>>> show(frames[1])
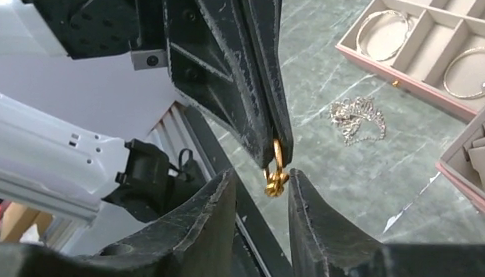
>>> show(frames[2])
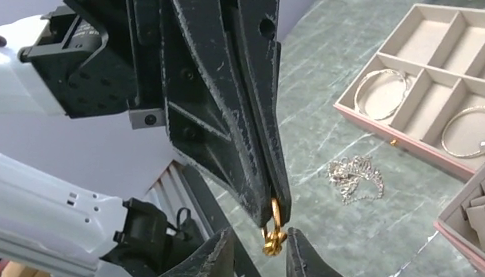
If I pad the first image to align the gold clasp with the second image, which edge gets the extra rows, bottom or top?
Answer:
Top.
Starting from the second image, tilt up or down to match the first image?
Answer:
Down.
